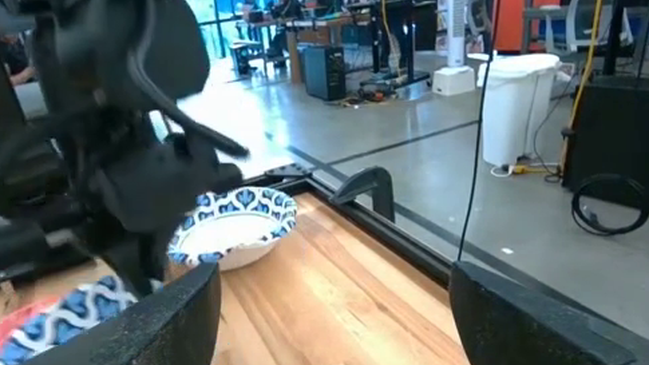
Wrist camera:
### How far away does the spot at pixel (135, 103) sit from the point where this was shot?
22.1cm

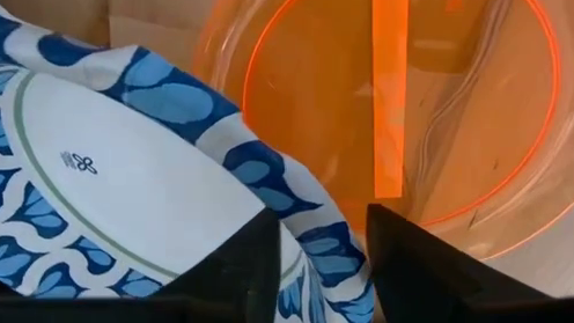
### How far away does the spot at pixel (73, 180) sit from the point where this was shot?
17.0cm

